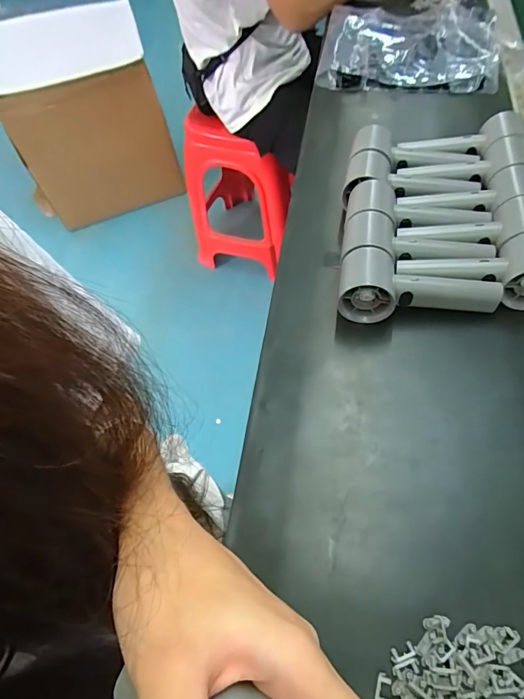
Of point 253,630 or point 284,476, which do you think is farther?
point 284,476

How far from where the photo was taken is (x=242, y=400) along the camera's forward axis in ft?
5.150

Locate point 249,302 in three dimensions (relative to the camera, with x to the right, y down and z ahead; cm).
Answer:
(-4.2, -16.8, 154.9)

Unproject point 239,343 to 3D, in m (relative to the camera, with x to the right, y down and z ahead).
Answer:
(-0.080, -0.017, 1.577)

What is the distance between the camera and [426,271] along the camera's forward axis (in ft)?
1.377

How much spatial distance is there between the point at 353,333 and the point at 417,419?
0.115 metres

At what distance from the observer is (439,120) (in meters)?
0.685

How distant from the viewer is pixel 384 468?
344 mm

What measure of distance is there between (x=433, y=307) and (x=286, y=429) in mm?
199

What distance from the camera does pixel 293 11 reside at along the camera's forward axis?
34.44 inches

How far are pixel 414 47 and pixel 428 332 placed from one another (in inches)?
22.75

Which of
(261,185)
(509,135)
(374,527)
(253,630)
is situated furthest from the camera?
(261,185)

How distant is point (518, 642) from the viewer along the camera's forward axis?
0.255m

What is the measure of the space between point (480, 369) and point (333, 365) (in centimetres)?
14.2

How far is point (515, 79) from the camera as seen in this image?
25.30 inches

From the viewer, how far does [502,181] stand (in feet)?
1.507

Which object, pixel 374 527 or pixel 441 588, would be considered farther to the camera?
pixel 374 527

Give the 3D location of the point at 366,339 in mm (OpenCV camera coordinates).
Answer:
(111, -9, 429)

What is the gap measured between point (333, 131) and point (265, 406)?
0.479 m

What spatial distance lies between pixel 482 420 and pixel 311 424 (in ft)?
0.510

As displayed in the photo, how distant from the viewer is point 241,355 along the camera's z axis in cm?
157.6

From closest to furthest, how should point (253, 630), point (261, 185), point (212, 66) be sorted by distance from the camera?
1. point (253, 630)
2. point (212, 66)
3. point (261, 185)

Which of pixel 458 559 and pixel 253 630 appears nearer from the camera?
pixel 253 630
